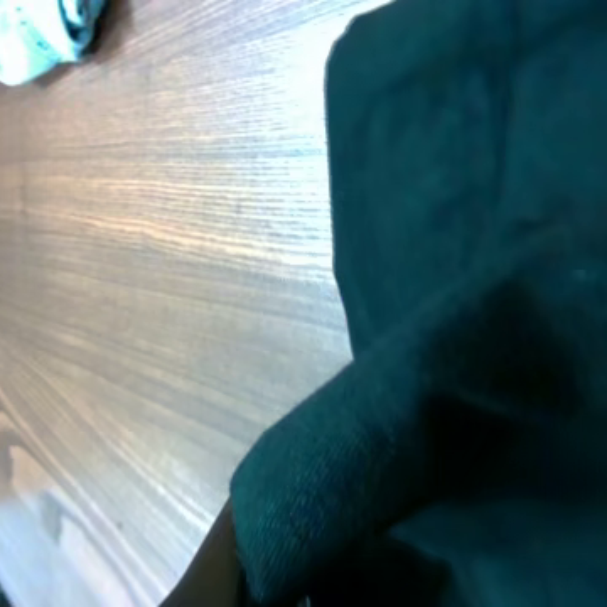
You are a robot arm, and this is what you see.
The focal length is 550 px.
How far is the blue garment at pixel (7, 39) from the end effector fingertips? 0.402 m.
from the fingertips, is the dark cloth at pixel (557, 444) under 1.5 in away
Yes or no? No.
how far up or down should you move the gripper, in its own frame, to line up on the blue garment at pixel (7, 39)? Up by 0.081 m.
